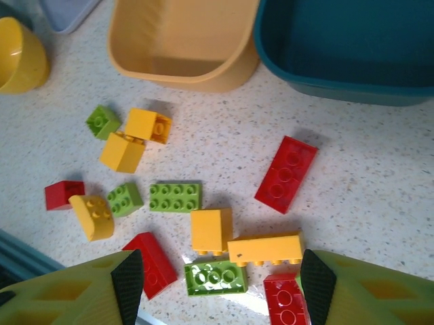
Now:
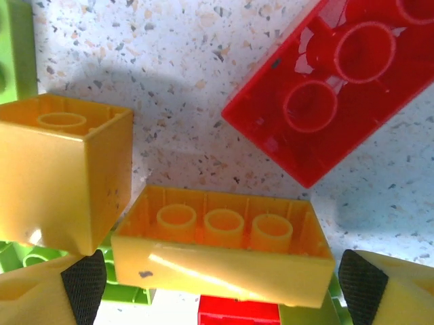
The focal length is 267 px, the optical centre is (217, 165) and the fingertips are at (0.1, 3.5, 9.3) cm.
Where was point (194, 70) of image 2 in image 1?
[248, 191]
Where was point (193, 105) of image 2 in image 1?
[250, 202]
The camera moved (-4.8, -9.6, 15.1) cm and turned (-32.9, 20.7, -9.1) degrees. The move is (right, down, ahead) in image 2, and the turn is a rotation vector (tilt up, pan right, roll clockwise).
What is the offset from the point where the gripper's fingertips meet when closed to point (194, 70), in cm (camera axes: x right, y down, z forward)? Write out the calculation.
Match in image 1: (248, 191)
Lens distortion: small
Corrected for the turn = (248, 191) rotated by (32.9, -20.7, 9.1) degrees = (154, 21)
Shift in y = 21 - 70 = -49 px
Pixels from centre = 21 - 165 = -144 px
Depth = (focal length * move down - pixels from centre * move ahead) / shift = (267 * (-9.6) - (-144) * 15.1) / (-49) = (-2563.2 - (-2174.4)) / (-49) = -388.8 / (-49) = 7.9 cm
Right of the camera = (x - centre x) * depth / focal length = (194 - 217) * 7.9 / 267 = -0.7 cm
Down from the camera = (y - centre y) * depth / focal length = (70 - 165) * 7.9 / 267 = -2.8 cm
Offset = (right, down, depth) - fingertips = (-0.7, -2.8, 7.9) - (0.1, 3.5, 9.3) = (-0.8, -6.3, -1.4) cm
Would the fingertips close on that exact spot? no
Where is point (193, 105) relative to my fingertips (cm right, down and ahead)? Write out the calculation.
Match in image 1: (250, 202)
Lens distortion: small
Corrected for the turn = (250, 202) rotated by (32.9, -20.7, 9.1) degrees = (155, 35)
Shift in y = 35 - 105 = -70 px
Pixels from centre = 35 - 165 = -130 px
Depth = (focal length * move down - pixels from centre * move ahead) / shift = (267 * (-9.6) - (-130) * 15.1) / (-70) = (-2563.2 - (-1963)) / (-70) = -600.2 / (-70) = 8.6 cm
Right of the camera = (x - centre x) * depth / focal length = (193 - 217) * 8.6 / 267 = -0.8 cm
Down from the camera = (y - centre y) * depth / focal length = (105 - 165) * 8.6 / 267 = -1.9 cm
Offset = (right, down, depth) - fingertips = (-0.8, -1.9, 8.6) - (0.1, 3.5, 9.3) = (-0.9, -5.4, -0.7) cm
Would the fingertips close on that exact spot? no
